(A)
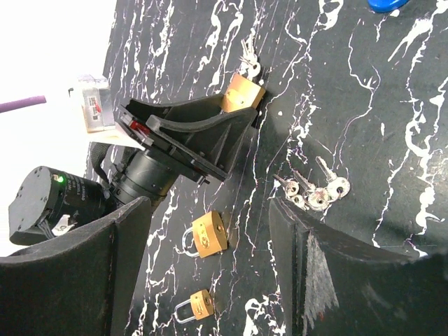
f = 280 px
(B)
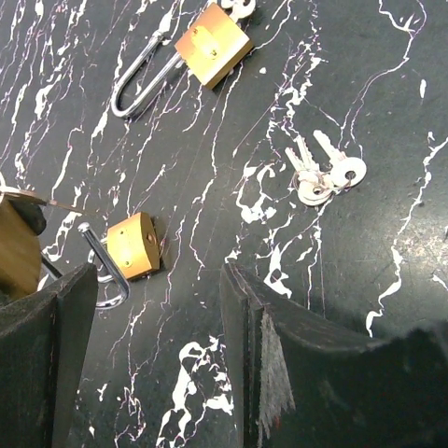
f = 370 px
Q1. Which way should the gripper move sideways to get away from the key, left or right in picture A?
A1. left

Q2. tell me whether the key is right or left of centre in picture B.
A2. right

